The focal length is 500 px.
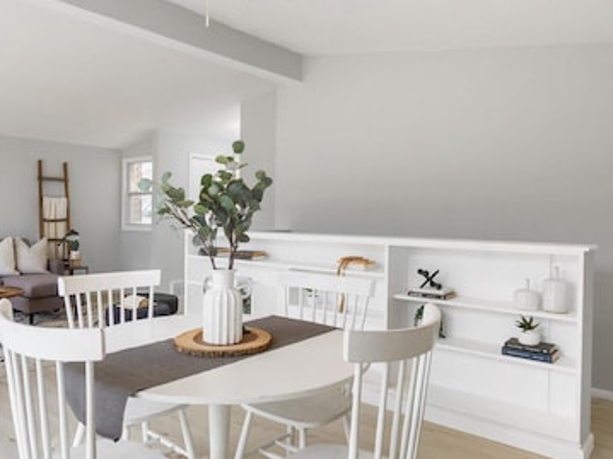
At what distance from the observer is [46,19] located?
382cm

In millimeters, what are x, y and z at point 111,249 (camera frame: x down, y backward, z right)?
(318, -7457, -3039)

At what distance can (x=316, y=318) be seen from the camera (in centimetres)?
269

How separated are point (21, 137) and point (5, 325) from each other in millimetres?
6073

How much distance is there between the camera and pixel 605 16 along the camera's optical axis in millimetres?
3190

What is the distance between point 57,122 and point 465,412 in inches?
219

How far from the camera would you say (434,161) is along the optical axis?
4.23 metres

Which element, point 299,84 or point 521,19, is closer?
point 521,19

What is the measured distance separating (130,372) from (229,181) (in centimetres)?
70

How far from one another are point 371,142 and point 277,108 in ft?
3.79

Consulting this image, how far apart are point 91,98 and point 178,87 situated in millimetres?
1004

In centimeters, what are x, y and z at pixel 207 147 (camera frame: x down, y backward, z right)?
(-126, -755, -155)

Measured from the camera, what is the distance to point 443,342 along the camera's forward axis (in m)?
3.31

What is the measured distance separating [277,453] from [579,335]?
5.54ft

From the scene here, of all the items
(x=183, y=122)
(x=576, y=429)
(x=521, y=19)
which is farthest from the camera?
(x=183, y=122)

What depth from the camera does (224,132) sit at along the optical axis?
24.7 feet

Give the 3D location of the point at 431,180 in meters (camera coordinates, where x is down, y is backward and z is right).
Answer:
(-0.41, -4.25, 0.99)

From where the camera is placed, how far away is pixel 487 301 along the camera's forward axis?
10.8 feet

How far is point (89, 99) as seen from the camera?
5495mm

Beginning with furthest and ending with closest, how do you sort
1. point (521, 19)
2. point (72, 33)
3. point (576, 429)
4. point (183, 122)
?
point (183, 122), point (72, 33), point (521, 19), point (576, 429)

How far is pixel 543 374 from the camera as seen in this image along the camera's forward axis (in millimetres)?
3137

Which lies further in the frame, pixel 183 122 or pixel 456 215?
pixel 183 122

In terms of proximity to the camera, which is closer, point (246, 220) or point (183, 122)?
point (246, 220)
